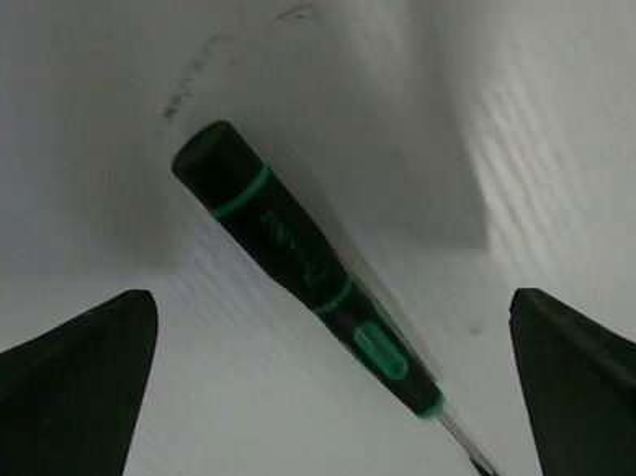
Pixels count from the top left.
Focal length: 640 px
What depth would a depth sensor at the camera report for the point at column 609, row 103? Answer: It's 5.8 in away.
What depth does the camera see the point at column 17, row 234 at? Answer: The camera is 6.2 in from the point at column 17, row 234.
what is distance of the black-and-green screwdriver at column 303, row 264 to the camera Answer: 5.8 in, roughly.
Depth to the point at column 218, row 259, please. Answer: It's about 6.4 in away.
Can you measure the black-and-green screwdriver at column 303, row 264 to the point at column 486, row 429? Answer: Approximately 3.4 in.
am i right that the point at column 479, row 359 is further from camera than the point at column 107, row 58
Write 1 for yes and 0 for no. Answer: 1
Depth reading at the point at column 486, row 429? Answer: Around 7.5 in.
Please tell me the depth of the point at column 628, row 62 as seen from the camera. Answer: Approximately 5.6 in.
